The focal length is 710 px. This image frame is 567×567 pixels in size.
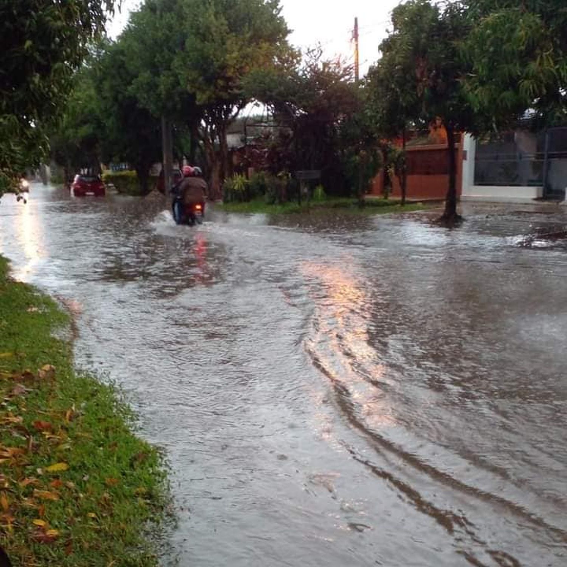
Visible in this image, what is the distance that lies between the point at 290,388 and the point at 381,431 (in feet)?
3.83

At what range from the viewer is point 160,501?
12.9ft

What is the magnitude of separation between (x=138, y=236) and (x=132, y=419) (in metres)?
13.9

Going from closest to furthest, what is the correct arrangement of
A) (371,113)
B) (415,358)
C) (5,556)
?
(5,556), (415,358), (371,113)

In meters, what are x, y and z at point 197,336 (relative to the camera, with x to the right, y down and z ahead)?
(-0.97, 0.59, 8.00)

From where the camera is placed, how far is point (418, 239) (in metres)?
16.5

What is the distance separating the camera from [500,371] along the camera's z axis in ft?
21.2

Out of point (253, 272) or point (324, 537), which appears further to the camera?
point (253, 272)

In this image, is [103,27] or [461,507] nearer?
[461,507]

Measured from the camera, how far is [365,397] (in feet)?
19.3

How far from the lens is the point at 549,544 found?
3.64m

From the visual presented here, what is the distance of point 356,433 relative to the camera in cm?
512

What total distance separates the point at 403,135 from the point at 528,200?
741 cm

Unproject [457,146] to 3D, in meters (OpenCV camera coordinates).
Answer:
(7.93, -6.27, 32.62)

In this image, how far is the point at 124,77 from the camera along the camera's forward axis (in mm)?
35906

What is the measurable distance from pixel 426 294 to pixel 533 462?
5.53m

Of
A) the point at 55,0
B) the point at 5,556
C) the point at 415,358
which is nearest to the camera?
the point at 5,556

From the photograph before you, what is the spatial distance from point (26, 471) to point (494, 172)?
96.3 ft

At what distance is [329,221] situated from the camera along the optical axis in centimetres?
2105

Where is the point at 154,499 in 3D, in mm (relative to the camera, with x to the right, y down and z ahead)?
(-709, 1185, 3928)

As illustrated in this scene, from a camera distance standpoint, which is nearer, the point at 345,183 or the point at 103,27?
the point at 103,27

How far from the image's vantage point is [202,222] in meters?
20.9

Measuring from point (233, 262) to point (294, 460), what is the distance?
9043mm
